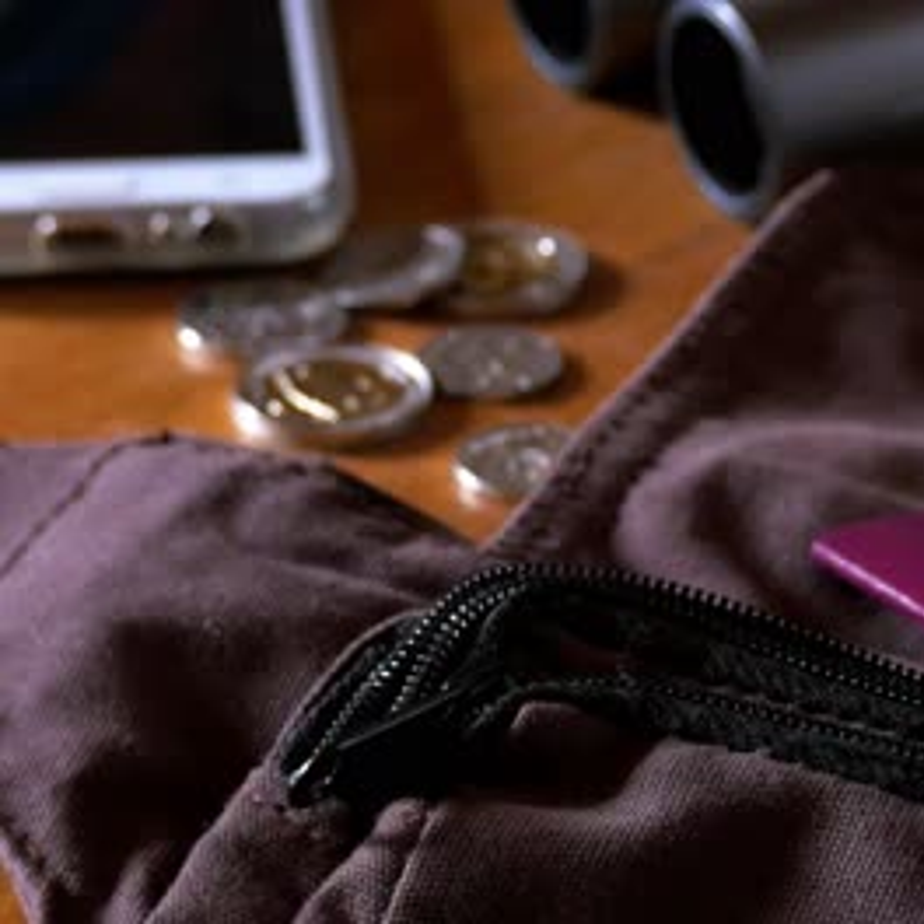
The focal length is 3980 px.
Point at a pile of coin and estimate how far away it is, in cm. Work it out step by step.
Pixel: (397, 379)
Endpoints: (187, 355), (579, 292)
Apparent size = √((579 − 187)² + (355 − 292)²) = 397 px
Real size ≈ 6.0 cm
Distance = focal length × real size ÷ apparent size = 3980 × 6.0 ÷ 397 = 60.2 cm
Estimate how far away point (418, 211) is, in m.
0.646
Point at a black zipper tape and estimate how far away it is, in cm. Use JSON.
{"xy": [743, 705], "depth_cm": 48.8}
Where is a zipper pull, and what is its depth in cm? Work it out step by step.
Pixel: (397, 747)
Endpoints: (292, 803), (498, 687)
Apparent size = √((498 − 292)² + (803 − 687)²) = 236 px
Real size ≈ 2.8 cm
Distance = focal length × real size ÷ apparent size = 3980 × 2.8 ÷ 236 = 47.2 cm
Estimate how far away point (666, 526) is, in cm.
52.9
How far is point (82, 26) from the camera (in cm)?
64.6
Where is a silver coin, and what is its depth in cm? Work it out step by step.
Pixel: (334, 397)
Endpoints: (236, 400), (432, 390)
Apparent size = √((432 − 236)² + (400 − 390)²) = 196 px
Real size ≈ 2.9 cm
Distance = focal length × real size ÷ apparent size = 3980 × 2.9 ÷ 196 = 58.9 cm
